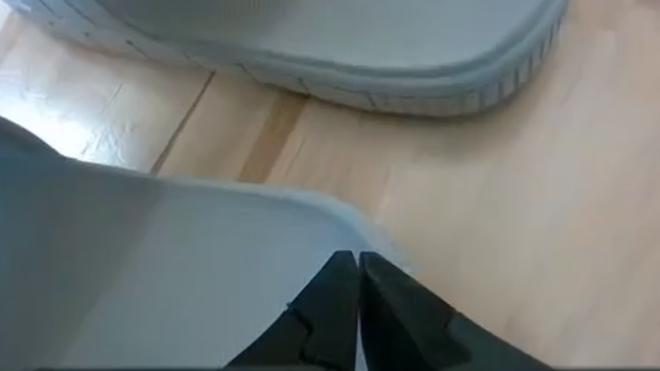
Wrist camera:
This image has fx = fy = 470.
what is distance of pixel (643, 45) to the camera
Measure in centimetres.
Roughly 14.6 centimetres from the viewpoint.
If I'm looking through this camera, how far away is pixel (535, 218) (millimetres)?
It's roughly 136 millimetres from the lens.
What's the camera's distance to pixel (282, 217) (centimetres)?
Approximately 15.6 centimetres.
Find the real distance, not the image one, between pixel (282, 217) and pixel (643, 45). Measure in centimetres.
Best guess: 12.4 centimetres.
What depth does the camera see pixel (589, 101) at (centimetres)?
That's 14.4 centimetres.
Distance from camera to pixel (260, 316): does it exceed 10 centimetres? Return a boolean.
True
